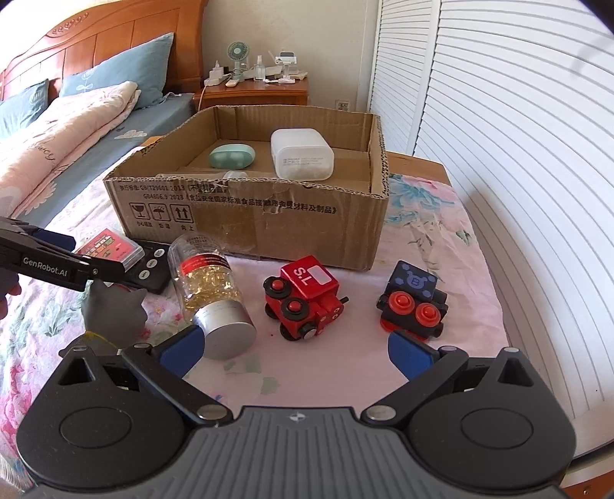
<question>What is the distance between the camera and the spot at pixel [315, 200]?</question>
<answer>19.6 cm</answer>
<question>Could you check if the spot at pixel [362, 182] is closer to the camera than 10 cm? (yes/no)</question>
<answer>no</answer>
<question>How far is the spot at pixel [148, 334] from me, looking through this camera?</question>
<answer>19.6 cm</answer>
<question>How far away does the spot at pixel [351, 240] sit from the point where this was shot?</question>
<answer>21.4 cm</answer>
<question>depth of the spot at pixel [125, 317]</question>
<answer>17.1 cm</answer>
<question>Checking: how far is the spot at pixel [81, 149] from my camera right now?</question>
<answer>66.9 cm</answer>
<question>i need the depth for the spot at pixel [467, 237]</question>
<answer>28.0 cm</answer>
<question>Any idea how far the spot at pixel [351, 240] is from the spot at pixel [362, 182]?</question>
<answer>12.5 cm</answer>
